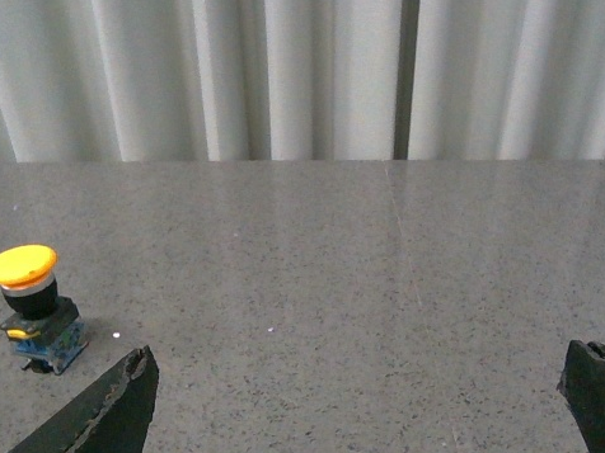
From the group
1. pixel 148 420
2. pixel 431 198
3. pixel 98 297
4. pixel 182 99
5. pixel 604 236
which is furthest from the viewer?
pixel 182 99

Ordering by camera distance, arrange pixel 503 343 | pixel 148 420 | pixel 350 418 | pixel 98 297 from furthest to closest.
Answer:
1. pixel 98 297
2. pixel 503 343
3. pixel 350 418
4. pixel 148 420

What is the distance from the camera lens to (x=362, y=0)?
0.589 m

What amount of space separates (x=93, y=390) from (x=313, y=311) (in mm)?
294

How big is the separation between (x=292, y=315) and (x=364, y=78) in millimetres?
372

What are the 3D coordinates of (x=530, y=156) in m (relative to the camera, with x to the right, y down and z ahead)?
(0.303, -0.092, 0.672)

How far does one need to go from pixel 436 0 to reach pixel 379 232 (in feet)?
0.953

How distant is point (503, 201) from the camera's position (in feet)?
1.762

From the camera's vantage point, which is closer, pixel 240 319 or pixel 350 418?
pixel 350 418

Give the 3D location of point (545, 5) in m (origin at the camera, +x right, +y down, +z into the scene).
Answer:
(0.275, -0.249, 0.576)

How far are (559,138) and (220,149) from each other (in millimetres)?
450

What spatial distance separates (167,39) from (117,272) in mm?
351

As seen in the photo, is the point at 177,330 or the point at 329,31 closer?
the point at 177,330

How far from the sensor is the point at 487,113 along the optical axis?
2.155 feet

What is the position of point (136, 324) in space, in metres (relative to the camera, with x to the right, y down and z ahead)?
(-0.119, 0.071, 0.362)

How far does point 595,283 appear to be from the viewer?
1.298ft

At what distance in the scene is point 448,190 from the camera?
56.3cm

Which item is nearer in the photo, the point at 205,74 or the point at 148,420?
the point at 148,420

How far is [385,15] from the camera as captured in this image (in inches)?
23.22

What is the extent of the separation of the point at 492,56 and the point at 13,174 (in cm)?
60.9

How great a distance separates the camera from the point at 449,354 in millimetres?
326

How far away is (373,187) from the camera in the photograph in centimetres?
57.2

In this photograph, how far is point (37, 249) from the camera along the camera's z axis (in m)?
0.306
